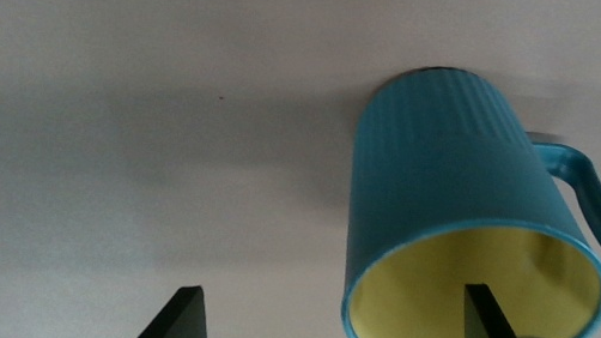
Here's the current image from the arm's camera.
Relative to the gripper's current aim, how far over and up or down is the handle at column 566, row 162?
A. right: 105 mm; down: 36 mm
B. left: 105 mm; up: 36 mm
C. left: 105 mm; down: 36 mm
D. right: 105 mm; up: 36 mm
D. right: 105 mm; up: 36 mm
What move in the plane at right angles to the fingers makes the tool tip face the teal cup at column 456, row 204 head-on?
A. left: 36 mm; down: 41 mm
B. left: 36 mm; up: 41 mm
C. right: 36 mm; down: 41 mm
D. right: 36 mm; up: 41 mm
D. right: 36 mm; up: 41 mm
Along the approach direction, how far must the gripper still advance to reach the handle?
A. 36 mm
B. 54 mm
B. 54 mm
